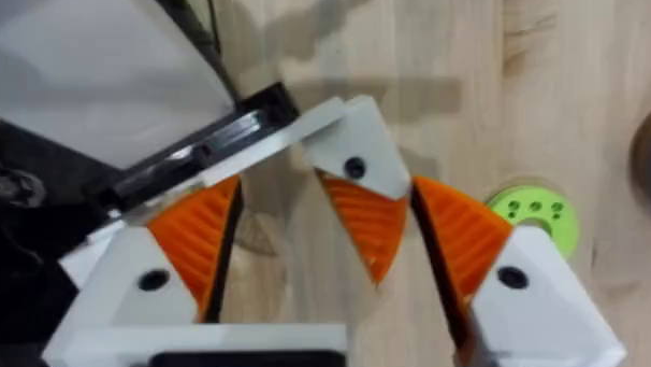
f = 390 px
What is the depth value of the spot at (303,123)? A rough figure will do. 17 cm.
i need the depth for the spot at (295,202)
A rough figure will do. 39 cm.
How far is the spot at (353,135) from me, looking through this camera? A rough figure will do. 18 cm.
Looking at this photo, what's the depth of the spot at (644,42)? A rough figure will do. 34 cm.
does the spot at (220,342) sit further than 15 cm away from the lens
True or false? False.
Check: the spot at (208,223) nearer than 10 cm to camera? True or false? False.
